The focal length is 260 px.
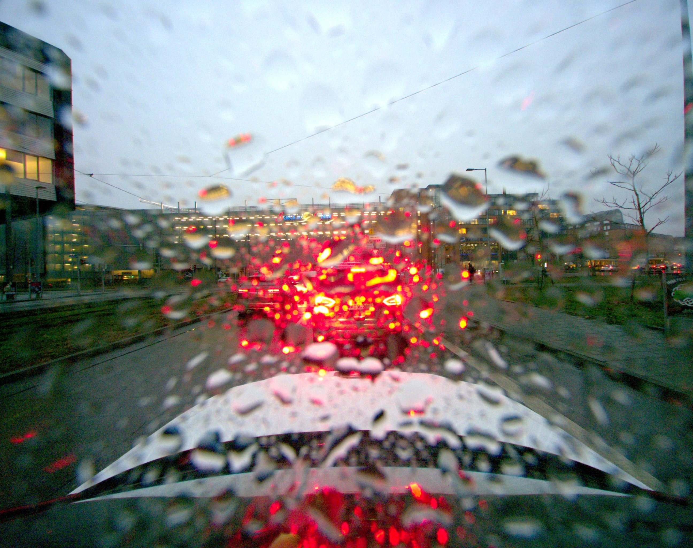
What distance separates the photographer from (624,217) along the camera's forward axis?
28.8 feet

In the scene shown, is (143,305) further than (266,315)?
Yes

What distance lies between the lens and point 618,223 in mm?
8840

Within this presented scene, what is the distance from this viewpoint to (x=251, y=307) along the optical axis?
9863 millimetres

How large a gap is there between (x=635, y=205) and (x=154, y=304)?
68.8ft

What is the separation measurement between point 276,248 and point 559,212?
22.2m

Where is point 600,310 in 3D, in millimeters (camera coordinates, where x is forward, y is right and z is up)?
(7735, 7444, -1121)

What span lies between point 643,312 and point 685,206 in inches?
133

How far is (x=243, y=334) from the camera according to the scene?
382 inches

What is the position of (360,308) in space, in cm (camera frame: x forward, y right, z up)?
(476, 16, -65)

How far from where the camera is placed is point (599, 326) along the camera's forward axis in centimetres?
610

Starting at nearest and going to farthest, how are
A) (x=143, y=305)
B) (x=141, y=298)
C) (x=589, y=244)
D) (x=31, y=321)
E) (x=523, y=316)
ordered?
(x=523, y=316) < (x=31, y=321) < (x=143, y=305) < (x=141, y=298) < (x=589, y=244)

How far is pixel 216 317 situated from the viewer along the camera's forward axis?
9600 millimetres

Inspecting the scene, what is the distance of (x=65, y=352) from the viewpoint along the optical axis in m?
5.02

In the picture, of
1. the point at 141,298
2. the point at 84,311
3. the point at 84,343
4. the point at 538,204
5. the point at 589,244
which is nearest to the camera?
the point at 84,343

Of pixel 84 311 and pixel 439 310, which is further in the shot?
pixel 84 311

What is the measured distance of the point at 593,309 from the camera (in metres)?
7.94

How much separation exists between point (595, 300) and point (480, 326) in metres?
6.04

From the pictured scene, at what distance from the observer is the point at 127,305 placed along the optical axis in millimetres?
13559

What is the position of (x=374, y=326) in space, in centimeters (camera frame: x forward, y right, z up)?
(474, 42, -97)

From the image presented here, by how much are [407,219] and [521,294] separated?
50.0 ft

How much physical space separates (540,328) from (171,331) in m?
9.57

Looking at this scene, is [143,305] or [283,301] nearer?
[283,301]
